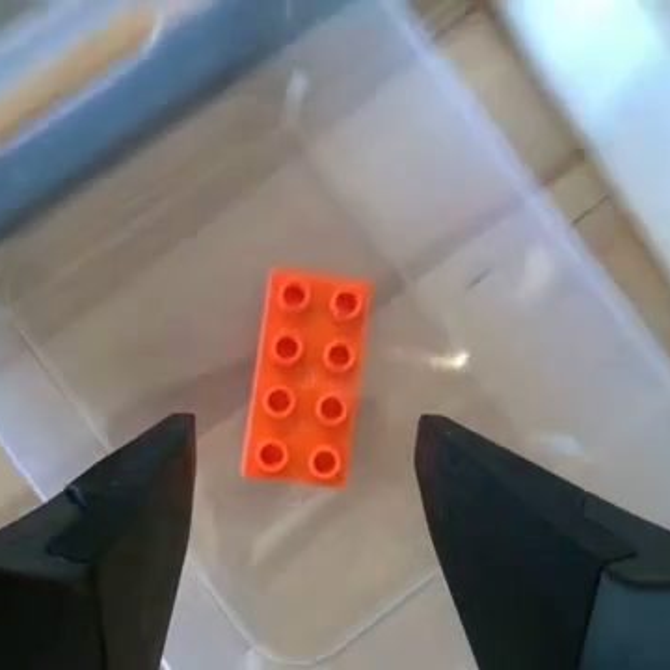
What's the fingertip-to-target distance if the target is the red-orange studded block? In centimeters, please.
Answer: 7.2 centimetres
